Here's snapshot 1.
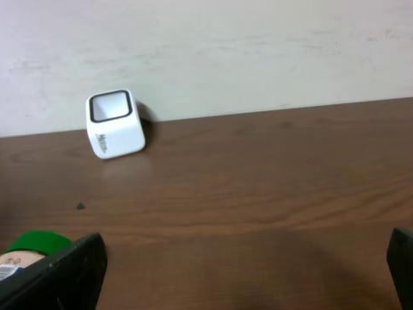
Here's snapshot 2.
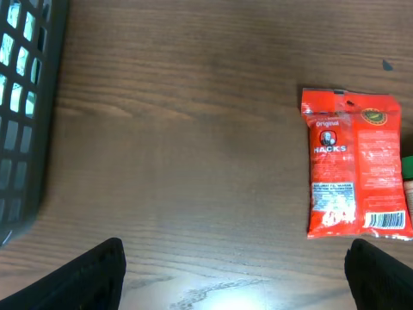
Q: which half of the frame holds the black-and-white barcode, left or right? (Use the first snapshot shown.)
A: Left
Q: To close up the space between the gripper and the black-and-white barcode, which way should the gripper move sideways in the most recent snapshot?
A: Right
